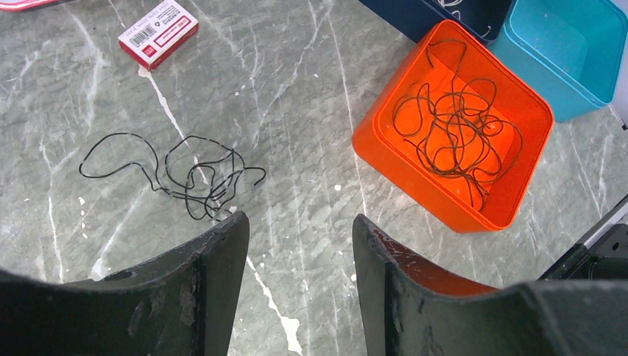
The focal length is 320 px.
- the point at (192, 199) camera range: 30.0cm
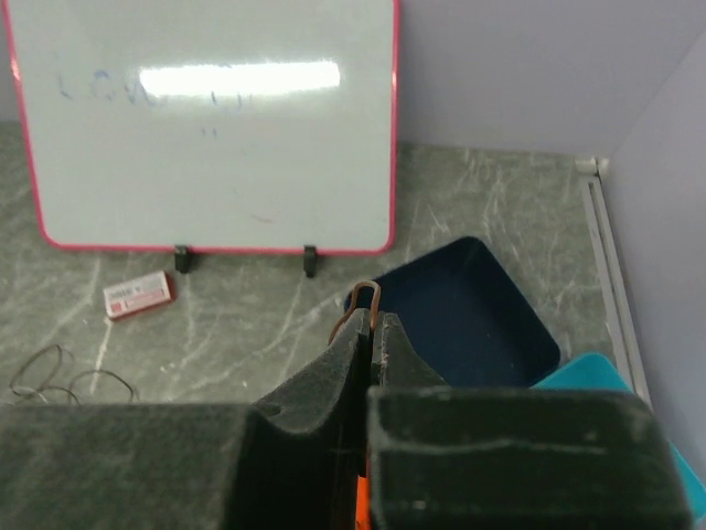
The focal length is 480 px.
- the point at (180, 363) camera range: 55.2cm
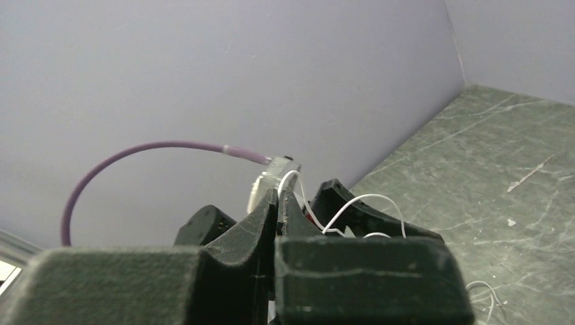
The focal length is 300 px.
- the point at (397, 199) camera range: 66.5cm
